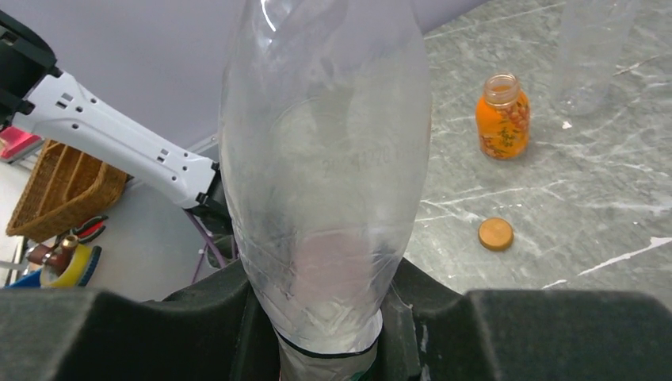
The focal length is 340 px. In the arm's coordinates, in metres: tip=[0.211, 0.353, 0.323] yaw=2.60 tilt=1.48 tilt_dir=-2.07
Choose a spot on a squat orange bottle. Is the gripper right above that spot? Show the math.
Squat orange bottle: at (502, 107)
Spot straight below the gripper: (442, 350)
Gap right in the image ≈ 0.125 m
Gap up in the image ≈ 0.241 m
Image right, in the arm's axes = (cos(yaw), sin(yaw)) = (cos(2.60), sin(2.60)) = (-0.857, 0.516)
Image up, in the arm's axes = (-sin(yaw), cos(yaw)) = (-0.516, -0.857)
Move = gap right × image right + gap up × image up = 0.125 × (-0.857, 0.516) + 0.241 × (-0.516, -0.857) = (-0.231, -0.142) m
Goal = tip + move = (0.211, 0.353) + (-0.231, -0.142) = (-0.020, 0.211) m
Distance to move = √((-0.231)² + (-0.142)²) = 0.271 m
Lined up (within 0.02 m)? 0.271 ≥ 0.02, so no
